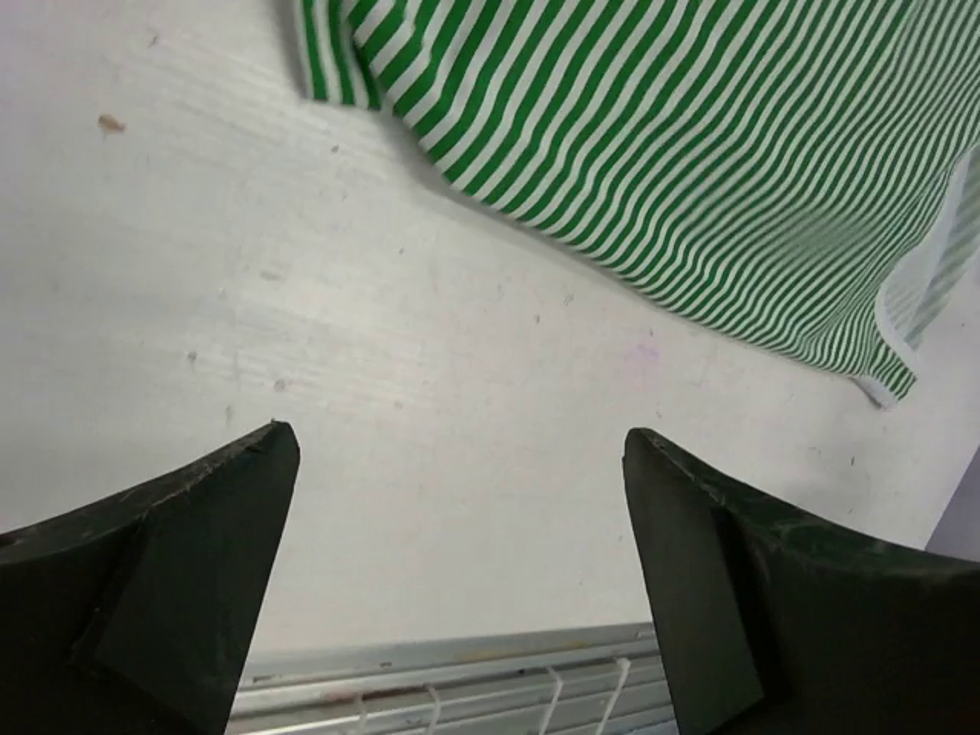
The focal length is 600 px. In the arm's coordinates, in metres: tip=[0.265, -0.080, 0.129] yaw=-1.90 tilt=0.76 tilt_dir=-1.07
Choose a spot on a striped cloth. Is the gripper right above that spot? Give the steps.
Striped cloth: pixel (760, 160)
Spot straight below the gripper: (315, 332)
Offset right in the image ~ 0.236 m
Offset up in the image ~ 0.064 m
Image right, in the arm's axes = (cos(yaw), sin(yaw)) = (cos(-1.90), sin(-1.90)) = (-0.323, -0.946)
Image up, in the arm's axes = (-sin(yaw), cos(yaw)) = (0.946, -0.323)
Move = offset right * image right + offset up * image up = 0.236 * (-0.323, -0.946) + 0.064 * (0.946, -0.323) = (-0.016, -0.244) m
Target = tip + move = (0.265, -0.080) + (-0.016, -0.244) = (0.249, -0.324) m
Distance to move = sqrt((-0.016)**2 + (-0.244)**2) = 0.245 m
Lined up (within 0.02 m)? 0.245 >= 0.02, so no
